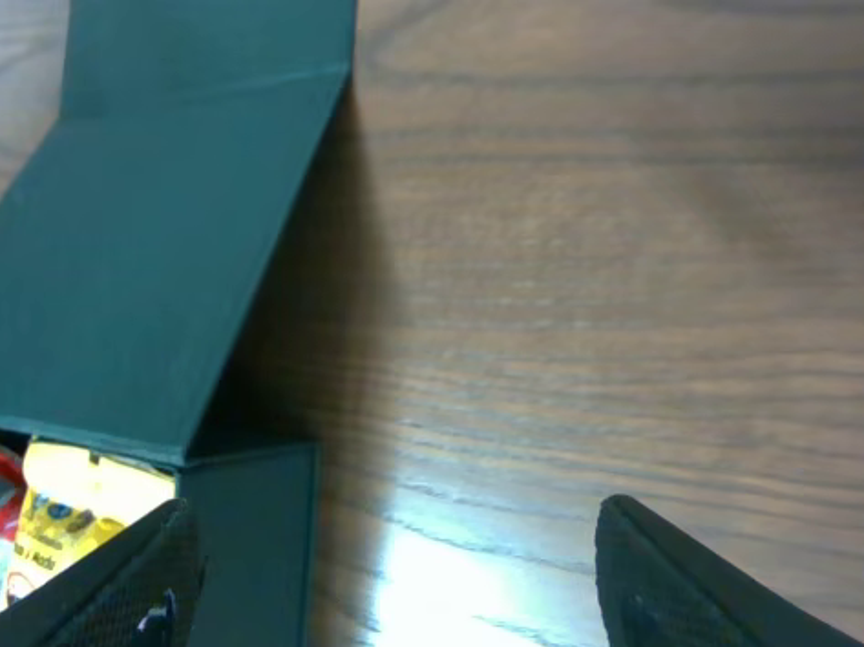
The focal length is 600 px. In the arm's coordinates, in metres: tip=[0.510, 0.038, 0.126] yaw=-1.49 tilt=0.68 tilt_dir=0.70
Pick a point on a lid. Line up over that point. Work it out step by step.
Lid: pixel (68, 339)
Where the gripper would land: (549, 460)
Error right in the image ≈ -0.174 m
Error up in the image ≈ 0.044 m
Image right, in the arm's axes = (cos(yaw), sin(yaw)) = (cos(-1.49), sin(-1.49)) = (0.081, -0.997)
Image up, in the arm's axes = (-sin(yaw), cos(yaw)) = (0.997, 0.081)
Move = error right × image right + error up × image up = -0.174 × (0.081, -0.997) + 0.044 × (0.997, 0.081) = (0.030, 0.177) m
New position = tip + move = (0.510, 0.038) + (0.030, 0.177) = (0.540, 0.215) m
Distance to move = √(0.030² + 0.177²) = 0.180 m
Lined up already (within 0.02 m)? 0.180 ≥ 0.02, so no
